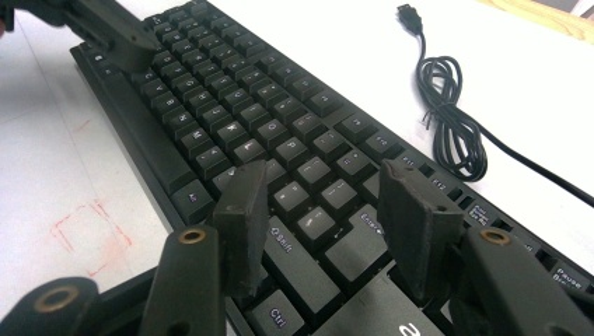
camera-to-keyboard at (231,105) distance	19 cm.
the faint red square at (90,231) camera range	16 cm.
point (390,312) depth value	12 cm.
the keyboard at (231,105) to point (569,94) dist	25 cm.
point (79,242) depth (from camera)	16 cm.
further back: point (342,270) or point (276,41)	Point (276,41).
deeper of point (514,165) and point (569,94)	Point (569,94).
